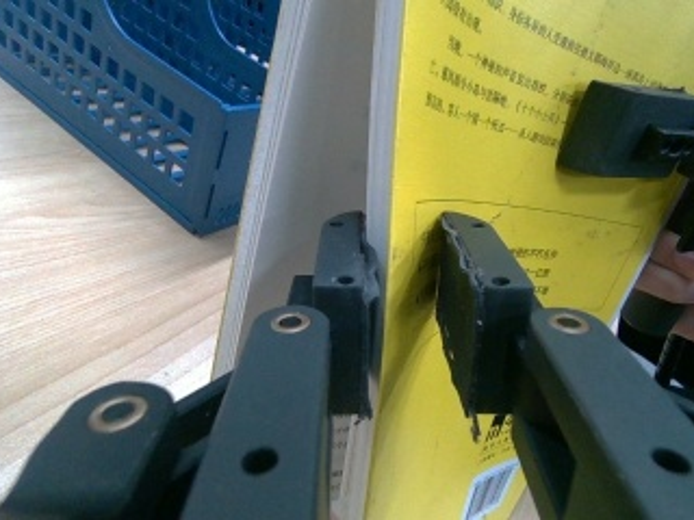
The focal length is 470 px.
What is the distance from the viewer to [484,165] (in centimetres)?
11.1

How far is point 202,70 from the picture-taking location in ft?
1.593

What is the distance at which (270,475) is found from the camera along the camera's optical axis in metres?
0.049

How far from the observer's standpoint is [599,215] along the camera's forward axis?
161mm

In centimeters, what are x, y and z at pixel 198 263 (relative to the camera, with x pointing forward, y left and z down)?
(28.9, 8.9, 0.2)

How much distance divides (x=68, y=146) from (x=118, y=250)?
11.3cm

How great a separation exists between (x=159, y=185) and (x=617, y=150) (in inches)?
10.68

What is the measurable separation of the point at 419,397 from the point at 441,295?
33mm

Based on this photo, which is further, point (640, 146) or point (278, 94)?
point (640, 146)

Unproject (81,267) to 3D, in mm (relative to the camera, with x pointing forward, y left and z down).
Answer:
(255, 140, 4)

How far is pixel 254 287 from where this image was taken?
0.415 ft

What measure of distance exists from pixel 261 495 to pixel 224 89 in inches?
19.14

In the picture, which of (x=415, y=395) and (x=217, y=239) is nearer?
(x=415, y=395)

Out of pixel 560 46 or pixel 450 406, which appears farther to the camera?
pixel 450 406

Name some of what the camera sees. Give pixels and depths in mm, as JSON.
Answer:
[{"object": "yellow cover", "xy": [521, 89], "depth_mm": 110}]

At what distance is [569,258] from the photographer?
0.162 metres

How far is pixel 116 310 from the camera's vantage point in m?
0.242

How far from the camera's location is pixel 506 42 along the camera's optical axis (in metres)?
0.101
